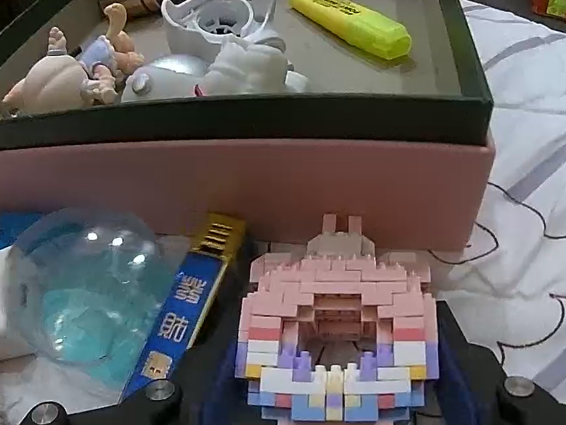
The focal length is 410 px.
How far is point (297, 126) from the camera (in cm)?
9.8
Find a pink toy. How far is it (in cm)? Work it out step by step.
Location: (334, 301)
Opposite edges: (240, 323), (436, 338)
Span in pixels = sqrt((436 - 240)**2 + (338 - 323)**2) = 197 px
Physical span ~ 4.8 cm
Distance = focal length * physical span / span in pixels = 410 * 4.8 / 197 = 10.0 cm
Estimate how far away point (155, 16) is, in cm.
26.7
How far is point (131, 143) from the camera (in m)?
0.107
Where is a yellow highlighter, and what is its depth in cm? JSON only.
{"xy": [363, 28], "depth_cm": 19.3}
